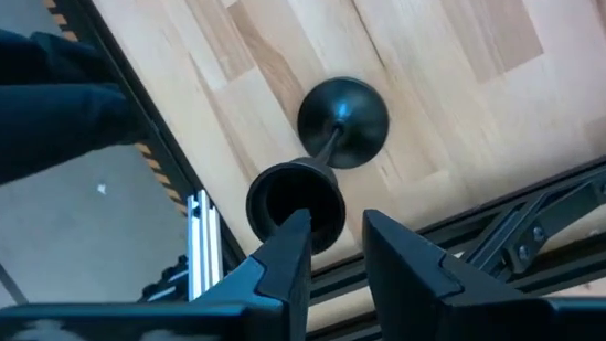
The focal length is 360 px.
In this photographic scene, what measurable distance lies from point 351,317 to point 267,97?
215 mm

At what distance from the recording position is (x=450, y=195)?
0.280 meters

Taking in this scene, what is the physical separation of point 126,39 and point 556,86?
0.340 m

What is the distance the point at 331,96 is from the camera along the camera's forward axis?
274mm

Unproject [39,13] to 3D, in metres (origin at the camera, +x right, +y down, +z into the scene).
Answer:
(-0.866, -0.515, 1.170)

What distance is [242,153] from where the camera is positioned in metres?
0.315

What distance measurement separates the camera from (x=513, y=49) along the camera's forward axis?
23.8 cm

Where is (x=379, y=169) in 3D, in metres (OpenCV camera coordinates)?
(0.062, -0.001, 0.288)

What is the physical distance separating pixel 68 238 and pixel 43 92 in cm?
100.9

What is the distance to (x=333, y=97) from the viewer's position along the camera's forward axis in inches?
10.77

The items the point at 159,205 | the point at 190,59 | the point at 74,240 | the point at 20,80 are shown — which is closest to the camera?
the point at 190,59

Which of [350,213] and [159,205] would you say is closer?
[350,213]

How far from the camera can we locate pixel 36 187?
4.589 ft

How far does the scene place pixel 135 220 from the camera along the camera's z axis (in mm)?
1308

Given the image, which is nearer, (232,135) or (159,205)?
(232,135)

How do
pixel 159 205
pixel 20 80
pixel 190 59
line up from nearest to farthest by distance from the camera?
pixel 190 59 → pixel 20 80 → pixel 159 205

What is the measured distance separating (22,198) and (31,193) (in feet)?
0.184

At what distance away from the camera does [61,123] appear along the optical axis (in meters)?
0.624

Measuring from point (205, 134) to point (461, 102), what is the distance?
212 millimetres

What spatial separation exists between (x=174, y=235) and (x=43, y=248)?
0.643 m

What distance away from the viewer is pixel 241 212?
0.330 meters

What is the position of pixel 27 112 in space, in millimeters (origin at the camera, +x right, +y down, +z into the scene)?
(-448, -95, 581)

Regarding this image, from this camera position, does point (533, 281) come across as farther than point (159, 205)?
No
